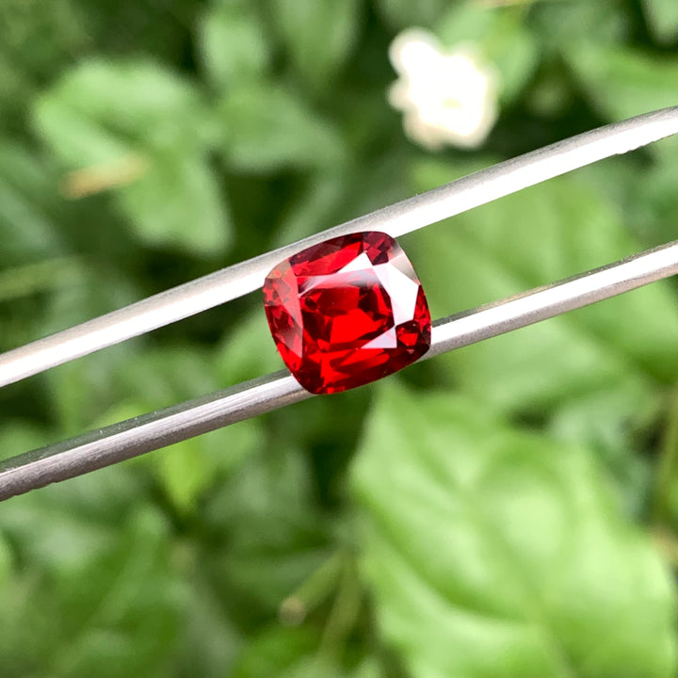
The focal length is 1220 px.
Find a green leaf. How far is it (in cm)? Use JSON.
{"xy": [138, 151], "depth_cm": 19.9}
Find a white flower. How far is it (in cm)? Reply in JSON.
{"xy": [442, 91], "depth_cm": 18.9}
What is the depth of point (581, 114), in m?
0.206
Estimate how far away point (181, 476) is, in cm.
17.3
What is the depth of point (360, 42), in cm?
21.6
